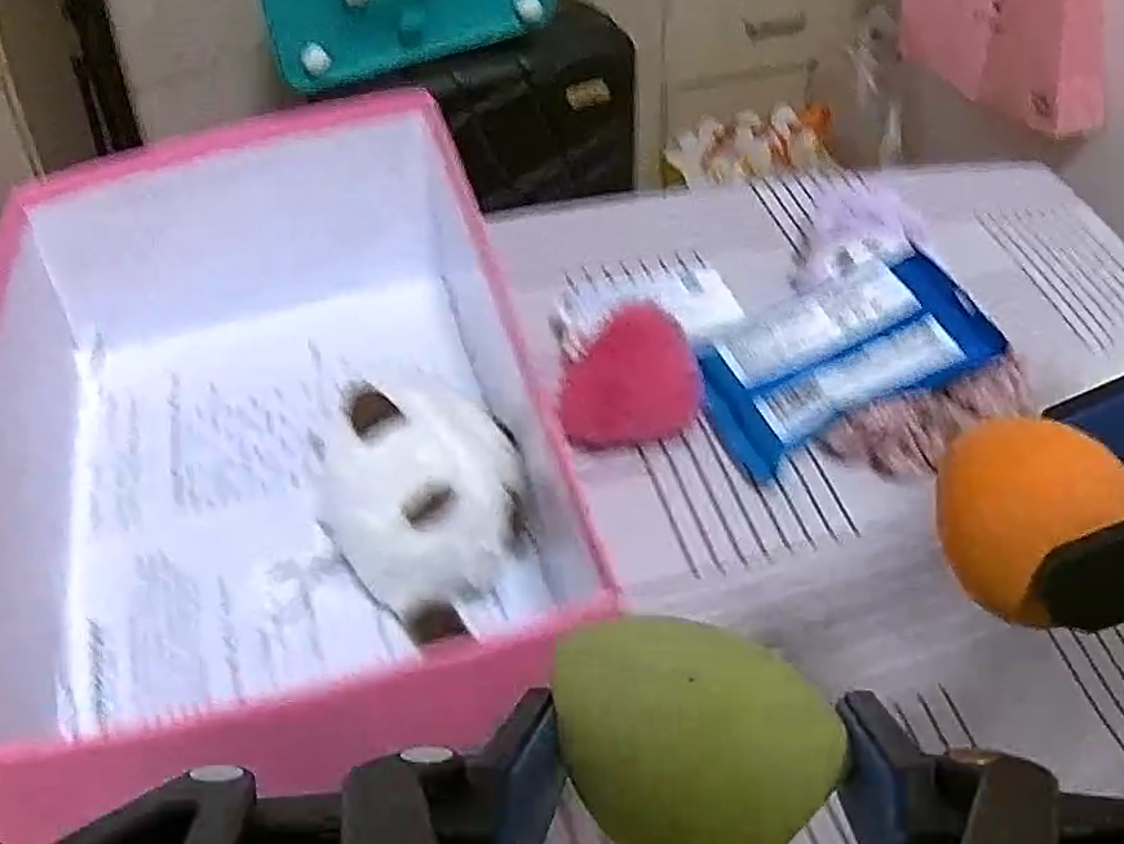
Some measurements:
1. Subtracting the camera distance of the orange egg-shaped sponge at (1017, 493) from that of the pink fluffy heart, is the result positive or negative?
Positive
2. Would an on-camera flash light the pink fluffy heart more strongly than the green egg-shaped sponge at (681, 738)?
No
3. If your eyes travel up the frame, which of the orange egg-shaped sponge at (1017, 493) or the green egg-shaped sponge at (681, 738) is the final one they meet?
The orange egg-shaped sponge
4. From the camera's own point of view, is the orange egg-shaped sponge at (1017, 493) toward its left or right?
Right
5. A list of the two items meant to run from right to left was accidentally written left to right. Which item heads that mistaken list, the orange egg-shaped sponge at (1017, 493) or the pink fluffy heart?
The pink fluffy heart
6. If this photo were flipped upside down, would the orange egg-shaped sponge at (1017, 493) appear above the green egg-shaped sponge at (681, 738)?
No
